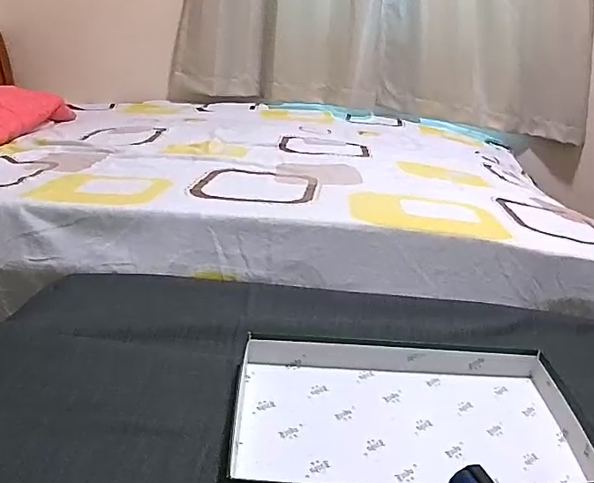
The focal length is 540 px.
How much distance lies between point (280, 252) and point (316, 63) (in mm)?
1419

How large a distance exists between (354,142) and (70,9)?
1440mm

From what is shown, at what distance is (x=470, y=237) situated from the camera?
2.555 feet

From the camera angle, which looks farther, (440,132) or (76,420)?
(440,132)

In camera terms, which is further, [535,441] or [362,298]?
[362,298]

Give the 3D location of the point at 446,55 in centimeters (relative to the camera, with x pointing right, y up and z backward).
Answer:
(58.1, 72.1, -195.5)

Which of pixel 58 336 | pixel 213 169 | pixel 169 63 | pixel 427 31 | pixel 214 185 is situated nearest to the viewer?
pixel 58 336

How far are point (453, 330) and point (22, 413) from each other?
520 millimetres

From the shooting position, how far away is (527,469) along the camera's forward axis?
1.390ft

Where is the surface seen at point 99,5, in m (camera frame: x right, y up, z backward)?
(-0.792, 1.029, -2.052)

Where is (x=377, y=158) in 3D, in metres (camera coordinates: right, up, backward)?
(0.197, 0.204, -1.309)

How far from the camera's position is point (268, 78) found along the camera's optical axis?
6.765ft

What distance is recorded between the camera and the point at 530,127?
203.1 cm

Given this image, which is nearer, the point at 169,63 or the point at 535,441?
the point at 535,441

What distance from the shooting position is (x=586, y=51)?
1920mm

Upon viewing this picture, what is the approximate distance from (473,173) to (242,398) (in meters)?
1.01

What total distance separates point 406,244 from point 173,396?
424mm

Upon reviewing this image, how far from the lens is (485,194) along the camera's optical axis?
42.48 inches

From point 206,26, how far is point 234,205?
4.630 ft

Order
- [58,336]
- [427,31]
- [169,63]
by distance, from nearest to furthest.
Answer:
[58,336], [427,31], [169,63]

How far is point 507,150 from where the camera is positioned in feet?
6.70

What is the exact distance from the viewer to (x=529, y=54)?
76.12 inches

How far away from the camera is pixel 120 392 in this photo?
48.2cm
